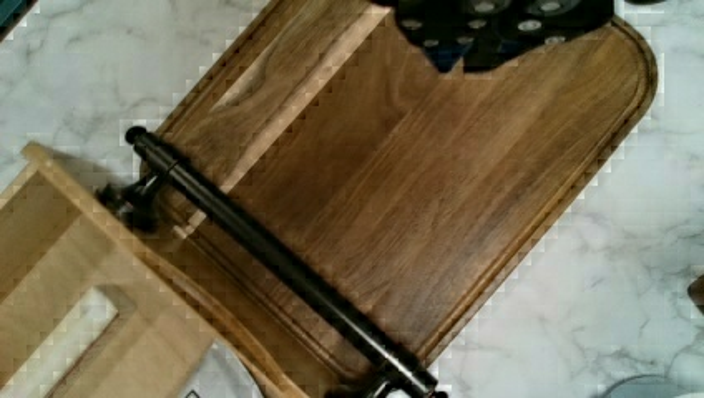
Q1. Give the depth of the dark wooden cutting board located at (432, 191) relative to the camera. Use inches.
A1. 17.1

Q2. How far do you reckon the spot at (361, 158) is from the spot at (221, 150)? Use inches.
A2. 5.0

Q3. Taking depth into account, what's the distance between the spot at (432, 232) and the dark wooden cutting board located at (432, 191)? Use inches.
A3. 1.4

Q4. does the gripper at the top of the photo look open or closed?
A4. it looks closed, with its dark fingers close together.

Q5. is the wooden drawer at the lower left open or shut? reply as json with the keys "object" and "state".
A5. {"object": "drawer", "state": "open"}

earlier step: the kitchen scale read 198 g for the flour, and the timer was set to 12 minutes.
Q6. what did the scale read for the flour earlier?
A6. the scale read 198 g for the flour.

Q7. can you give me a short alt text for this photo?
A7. a wrist-camera view of a wooden board on a marble-look surface, with a black bar handle and a wooden drawer at the lower left.

